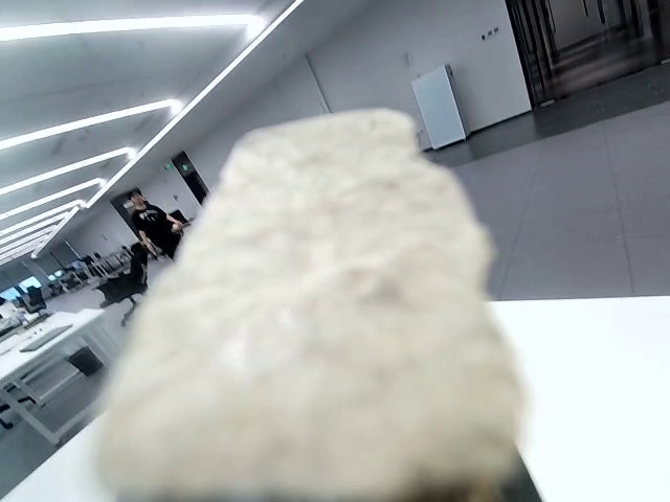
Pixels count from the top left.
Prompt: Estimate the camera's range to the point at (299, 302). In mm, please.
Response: ~69mm

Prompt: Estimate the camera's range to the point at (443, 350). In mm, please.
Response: ~68mm

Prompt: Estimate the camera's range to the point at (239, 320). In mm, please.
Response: ~67mm

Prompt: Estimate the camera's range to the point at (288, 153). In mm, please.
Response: ~109mm

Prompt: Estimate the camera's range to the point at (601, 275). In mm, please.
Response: ~1413mm

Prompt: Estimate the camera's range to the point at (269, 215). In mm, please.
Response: ~88mm

